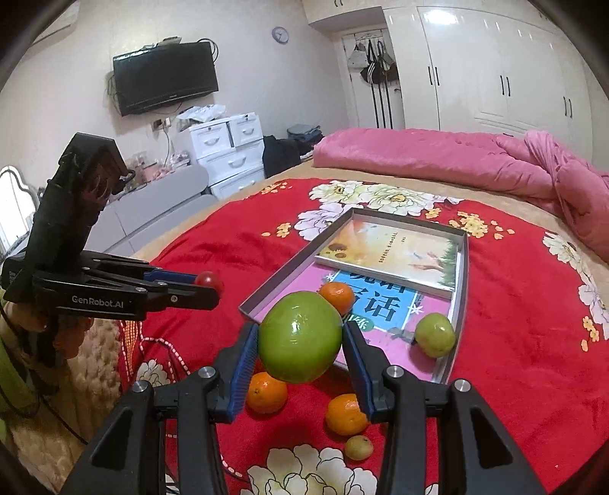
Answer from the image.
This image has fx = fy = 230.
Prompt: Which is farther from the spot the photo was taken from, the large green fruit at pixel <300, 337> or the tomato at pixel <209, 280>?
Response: tomato

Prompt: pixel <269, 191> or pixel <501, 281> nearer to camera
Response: pixel <501, 281>

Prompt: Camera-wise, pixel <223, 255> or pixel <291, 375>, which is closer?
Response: pixel <291, 375>

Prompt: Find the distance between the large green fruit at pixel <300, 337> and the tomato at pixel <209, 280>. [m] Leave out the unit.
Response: 0.105

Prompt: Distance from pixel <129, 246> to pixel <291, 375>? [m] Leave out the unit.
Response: 1.253

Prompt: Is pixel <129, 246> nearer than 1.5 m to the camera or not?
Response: yes

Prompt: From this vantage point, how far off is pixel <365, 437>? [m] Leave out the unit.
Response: 0.145

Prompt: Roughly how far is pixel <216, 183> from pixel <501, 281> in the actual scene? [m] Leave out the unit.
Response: 1.501

